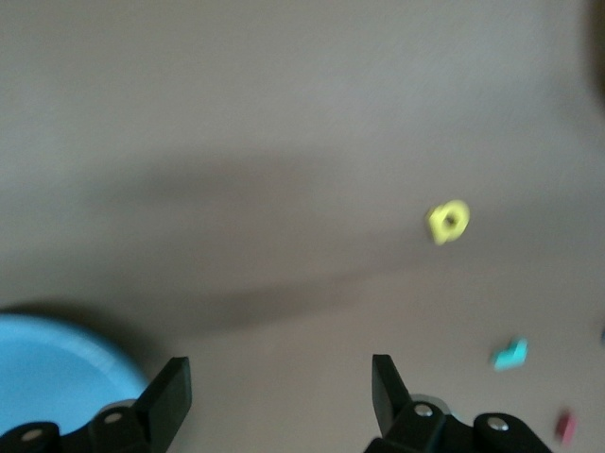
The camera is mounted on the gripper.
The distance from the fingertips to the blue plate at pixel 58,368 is 21.7 cm.
